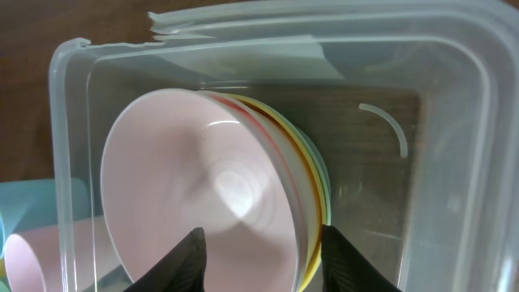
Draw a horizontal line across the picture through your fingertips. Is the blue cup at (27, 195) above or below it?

above

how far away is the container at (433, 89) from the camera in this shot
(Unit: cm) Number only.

13.9

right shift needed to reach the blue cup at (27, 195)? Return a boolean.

false

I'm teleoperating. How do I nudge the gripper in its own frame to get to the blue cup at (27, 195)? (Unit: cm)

left by 23.2, down by 8.5 and forward by 14.4

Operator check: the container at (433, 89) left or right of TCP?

right

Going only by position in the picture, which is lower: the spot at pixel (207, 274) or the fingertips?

the spot at pixel (207, 274)

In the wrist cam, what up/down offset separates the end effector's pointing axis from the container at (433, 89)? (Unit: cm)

up by 4.0

